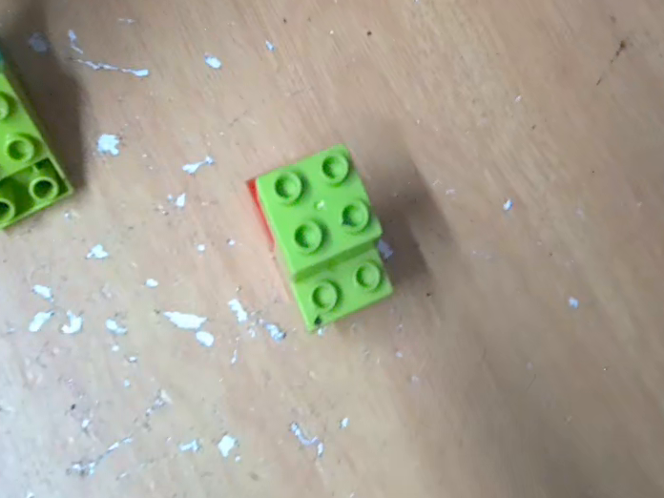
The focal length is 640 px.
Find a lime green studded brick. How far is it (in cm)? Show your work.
Pixel: (310, 196)
Endpoints: (298, 162), (357, 311)
Size in the image = √((357 − 298)² + (311 − 162)²) = 160 px
Actual size ≈ 5.2 cm
Distance from the camera = focal length × actual size ÷ size in the image = 640 × 5.2 ÷ 160 = 20.8 cm
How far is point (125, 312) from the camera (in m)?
0.243
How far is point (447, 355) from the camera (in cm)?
25.6
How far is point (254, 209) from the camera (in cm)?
25.9
